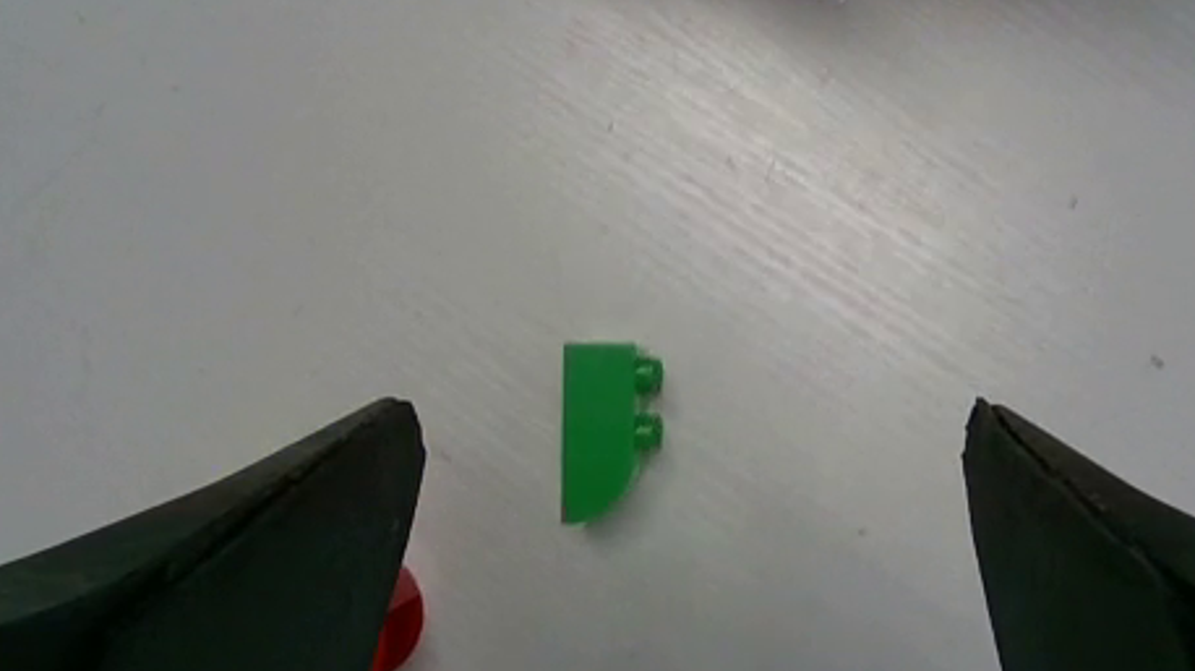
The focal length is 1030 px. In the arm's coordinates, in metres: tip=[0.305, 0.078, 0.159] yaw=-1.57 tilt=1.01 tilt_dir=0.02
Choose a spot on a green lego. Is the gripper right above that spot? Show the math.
Green lego: pixel (609, 377)
Spot straight below the gripper: (725, 434)
Gap right in the picture ≈ -0.030 m
Gap up in the picture ≈ 0.015 m
Picture right, in the arm's axes = (cos(yaw), sin(yaw)) = (cos(-1.57), sin(-1.57)) = (0.001, -1.000)
Picture up, in the arm's axes = (-sin(yaw), cos(yaw)) = (1.000, 0.001)
Move = gap right × picture right + gap up × picture up = -0.030 × (0.001, -1.000) + 0.015 × (1.000, 0.001) = (0.015, 0.030) m
New position = tip + move = (0.305, 0.078) + (0.015, 0.030) = (0.320, 0.108) m
Distance to move = √(0.015² + 0.030²) = 0.034 m
Lined up (within 0.02 m)? 0.034 ≥ 0.02, so no
